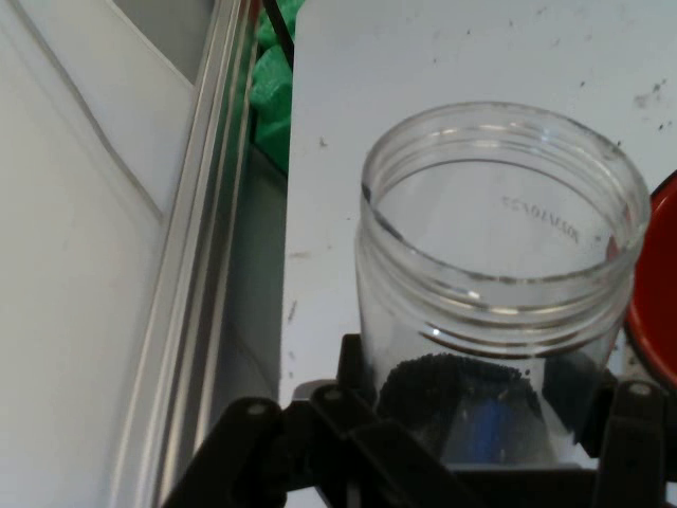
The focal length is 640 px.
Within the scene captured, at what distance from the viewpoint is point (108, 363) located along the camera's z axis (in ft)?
1.987

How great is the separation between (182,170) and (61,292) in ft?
0.729

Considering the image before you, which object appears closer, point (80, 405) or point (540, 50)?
point (540, 50)

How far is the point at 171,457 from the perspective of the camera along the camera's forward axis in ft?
1.694

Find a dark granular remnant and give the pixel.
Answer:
(465,386)

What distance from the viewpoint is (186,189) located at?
724 millimetres

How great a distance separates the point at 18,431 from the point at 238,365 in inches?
10.66

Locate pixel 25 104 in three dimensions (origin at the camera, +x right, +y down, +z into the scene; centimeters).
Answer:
(-31.0, -14.8, 63.9)

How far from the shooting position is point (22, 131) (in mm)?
624

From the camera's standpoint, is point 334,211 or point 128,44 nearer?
point 334,211

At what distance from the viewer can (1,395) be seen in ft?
1.673

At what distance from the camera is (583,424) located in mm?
152

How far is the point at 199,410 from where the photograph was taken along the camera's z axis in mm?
565

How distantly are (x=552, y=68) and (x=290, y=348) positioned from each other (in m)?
0.282

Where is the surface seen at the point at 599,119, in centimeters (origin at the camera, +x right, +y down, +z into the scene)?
(16.9, -8.8, 41.9)

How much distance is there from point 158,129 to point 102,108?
0.085 m

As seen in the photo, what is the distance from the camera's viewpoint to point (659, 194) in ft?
0.972

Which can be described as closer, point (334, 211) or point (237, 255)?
point (334, 211)
